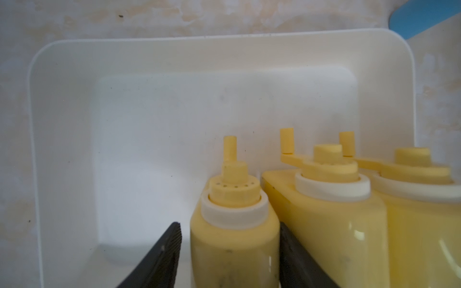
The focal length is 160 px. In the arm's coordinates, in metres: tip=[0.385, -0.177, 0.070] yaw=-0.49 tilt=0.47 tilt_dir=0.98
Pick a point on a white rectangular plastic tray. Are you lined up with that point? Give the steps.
White rectangular plastic tray: at (136, 106)
Going straight down, the gripper lands at: (228, 231)
Offset right in the picture ≈ -0.082 m
Offset up in the picture ≈ 0.081 m
Picture right, in the arm's axes = (cos(yaw), sin(yaw)) = (cos(-0.49), sin(-0.49)) = (0.882, -0.471)
Picture up, in the arm's axes = (-sin(yaw), cos(yaw)) = (0.471, 0.882)
Move = offset right * picture right + offset up * picture up = -0.082 * (0.882, -0.471) + 0.081 * (0.471, 0.882) = (-0.034, 0.110) m
Goal = tip + move = (0.385, -0.177) + (-0.034, 0.110) = (0.351, -0.067) m
Length of the move = sqrt((-0.034)^2 + 0.110^2) = 0.115 m
Lined up (within 0.02 m)? 0.115 >= 0.02, so no
